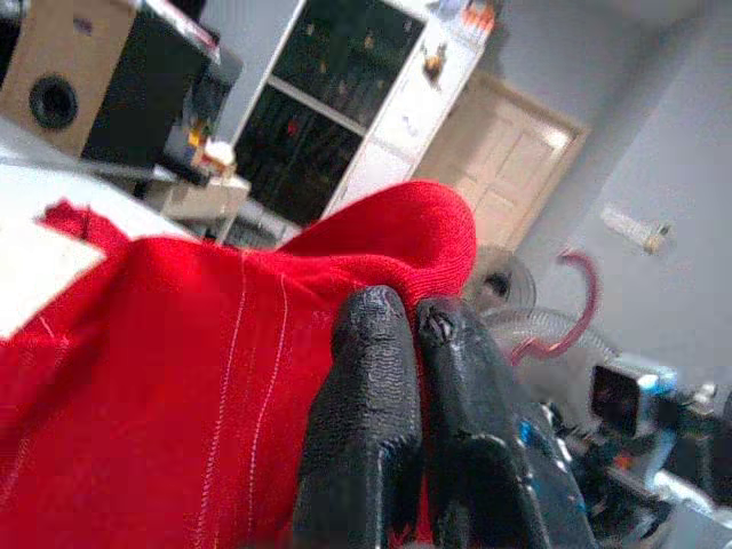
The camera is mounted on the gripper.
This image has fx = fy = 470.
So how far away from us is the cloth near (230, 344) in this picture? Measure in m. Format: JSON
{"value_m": 0.117}
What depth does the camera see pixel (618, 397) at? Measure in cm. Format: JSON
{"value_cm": 28.1}
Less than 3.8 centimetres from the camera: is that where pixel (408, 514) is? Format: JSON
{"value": false}
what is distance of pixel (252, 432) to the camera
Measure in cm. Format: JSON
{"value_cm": 10.4}
